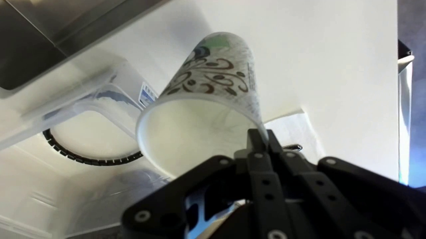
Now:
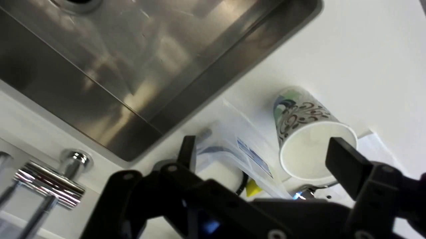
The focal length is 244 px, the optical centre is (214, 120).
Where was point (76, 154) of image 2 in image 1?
out of view
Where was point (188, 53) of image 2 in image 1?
out of view
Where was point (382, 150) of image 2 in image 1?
[308, 132]
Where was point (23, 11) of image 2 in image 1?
out of view
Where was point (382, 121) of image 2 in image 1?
[316, 101]
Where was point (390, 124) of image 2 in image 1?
[323, 106]
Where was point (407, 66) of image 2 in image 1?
[359, 43]
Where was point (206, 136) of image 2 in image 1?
[107, 78]
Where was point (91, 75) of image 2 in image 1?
out of view
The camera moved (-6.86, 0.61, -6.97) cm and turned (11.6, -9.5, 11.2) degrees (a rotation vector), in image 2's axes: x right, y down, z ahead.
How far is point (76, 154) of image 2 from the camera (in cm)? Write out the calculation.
In image 1: out of view, so can't triangulate
Depth by eye ≈ 43.8 cm
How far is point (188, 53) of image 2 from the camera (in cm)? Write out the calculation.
In image 1: out of view, so can't triangulate
Depth by eye ≈ 50.2 cm
